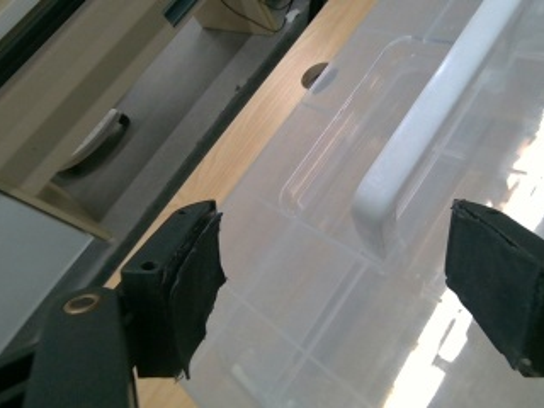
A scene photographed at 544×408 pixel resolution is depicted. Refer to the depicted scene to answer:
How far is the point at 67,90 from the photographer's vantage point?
1.235m

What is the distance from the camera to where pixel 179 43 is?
80.43 inches

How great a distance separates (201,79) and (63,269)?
1004mm

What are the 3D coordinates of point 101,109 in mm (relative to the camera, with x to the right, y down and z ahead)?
(-592, -329, 1321)

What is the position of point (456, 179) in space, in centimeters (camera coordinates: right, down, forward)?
(17.7, -2.4, 34.2)

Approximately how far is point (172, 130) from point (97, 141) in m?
0.405

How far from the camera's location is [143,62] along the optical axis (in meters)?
1.361

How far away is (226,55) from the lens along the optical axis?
5.809 feet

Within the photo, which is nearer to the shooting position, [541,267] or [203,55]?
[541,267]

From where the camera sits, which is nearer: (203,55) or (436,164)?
(436,164)

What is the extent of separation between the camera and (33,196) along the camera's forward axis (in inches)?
50.05

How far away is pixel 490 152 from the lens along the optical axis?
338 millimetres

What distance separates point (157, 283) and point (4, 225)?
1421 mm

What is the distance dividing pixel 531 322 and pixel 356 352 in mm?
269

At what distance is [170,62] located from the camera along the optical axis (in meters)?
1.983

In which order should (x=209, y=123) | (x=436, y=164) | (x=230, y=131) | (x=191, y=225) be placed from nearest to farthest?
1. (x=191, y=225)
2. (x=436, y=164)
3. (x=230, y=131)
4. (x=209, y=123)

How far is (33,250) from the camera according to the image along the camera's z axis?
1.311 m
